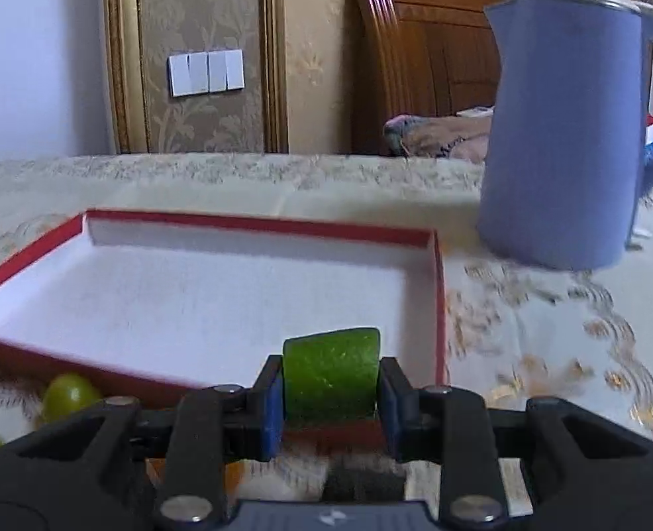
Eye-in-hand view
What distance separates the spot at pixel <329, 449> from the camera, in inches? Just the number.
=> 9.0
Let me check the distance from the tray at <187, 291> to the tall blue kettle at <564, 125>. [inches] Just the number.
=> 12.6
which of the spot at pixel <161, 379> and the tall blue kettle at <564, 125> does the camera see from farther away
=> tall blue kettle at <564, 125>
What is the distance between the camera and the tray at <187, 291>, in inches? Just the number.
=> 14.1
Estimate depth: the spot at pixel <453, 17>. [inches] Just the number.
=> 51.4
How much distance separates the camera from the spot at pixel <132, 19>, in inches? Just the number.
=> 33.8
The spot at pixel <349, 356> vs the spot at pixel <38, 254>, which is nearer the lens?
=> spot at pixel <349, 356>
